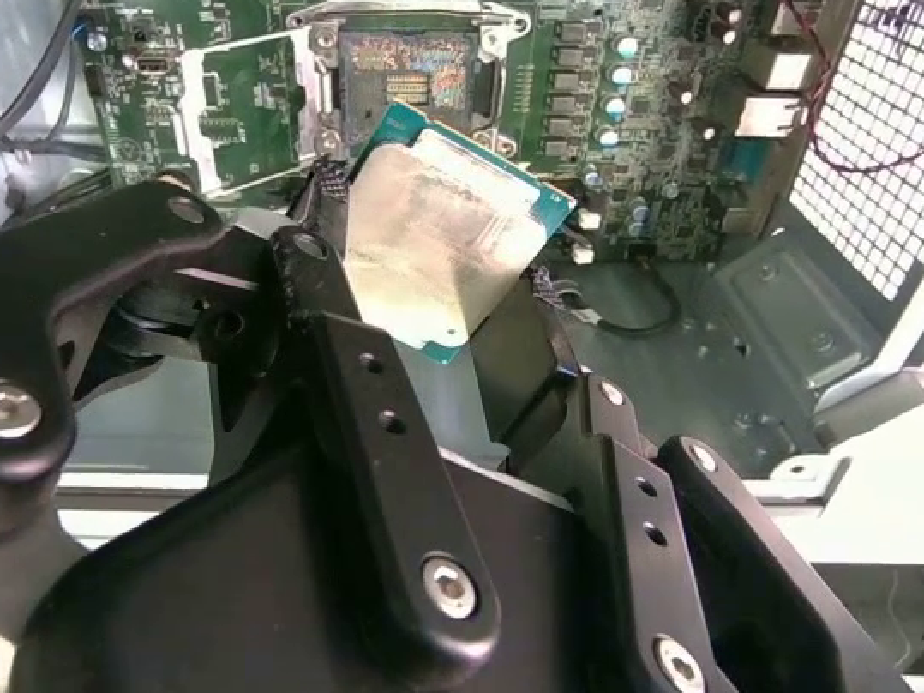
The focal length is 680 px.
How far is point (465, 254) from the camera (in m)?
0.15
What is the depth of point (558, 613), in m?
0.07
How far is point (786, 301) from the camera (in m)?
0.26
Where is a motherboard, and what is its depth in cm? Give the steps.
Pixel: (585, 28)
Opposite edges: (86, 72), (810, 72)
Size in the image = 810 - 86 = 724 px
Actual size: about 30.0 cm
Distance = focal length * actual size / size in the image = 680 * 30.0 / 724 = 28.2 cm
